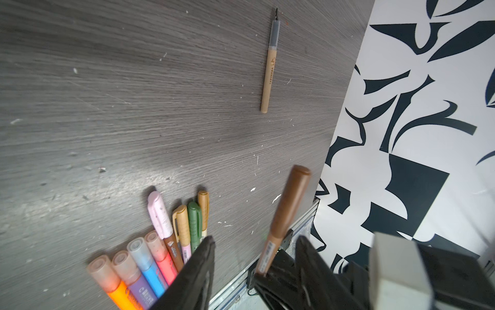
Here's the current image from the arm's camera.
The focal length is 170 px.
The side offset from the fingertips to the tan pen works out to 2.5 cm to the right.
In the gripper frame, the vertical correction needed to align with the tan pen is 6.8 cm up.
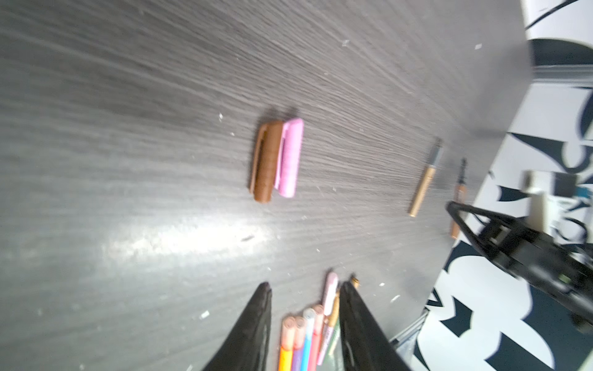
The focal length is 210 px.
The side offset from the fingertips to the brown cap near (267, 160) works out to 2.5 cm to the left.
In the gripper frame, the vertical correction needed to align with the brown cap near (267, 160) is 3.1 cm up.
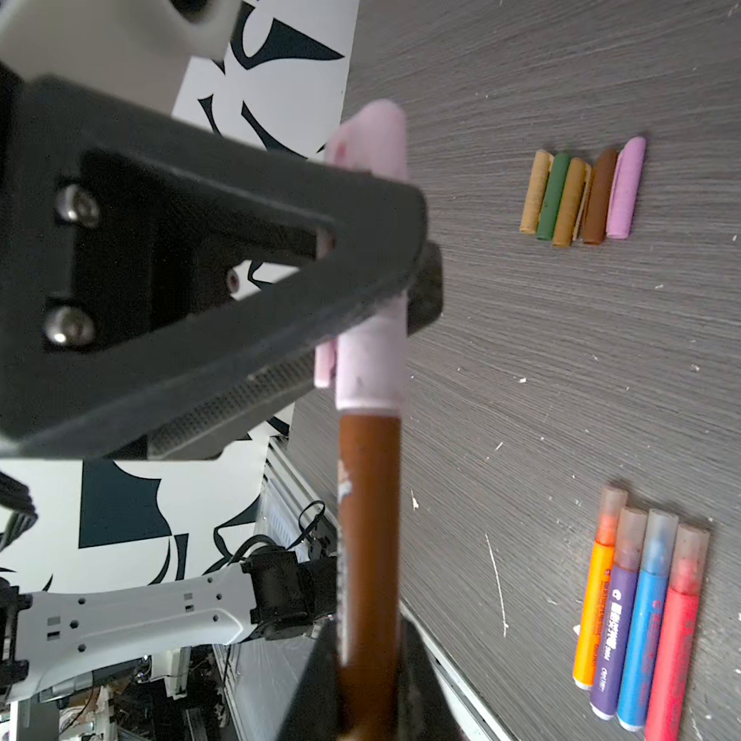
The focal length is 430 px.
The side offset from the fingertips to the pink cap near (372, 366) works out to 0.1 cm to the right.
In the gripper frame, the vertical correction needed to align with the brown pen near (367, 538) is 3.1 cm up.
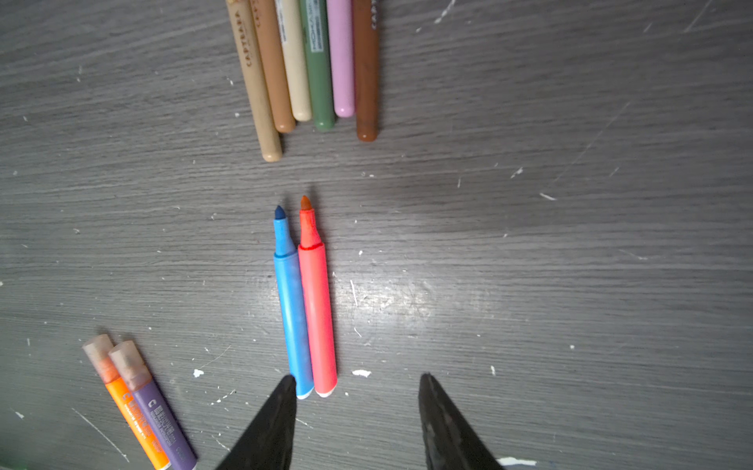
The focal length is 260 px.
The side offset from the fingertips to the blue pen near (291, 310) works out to 3.9 cm to the left.
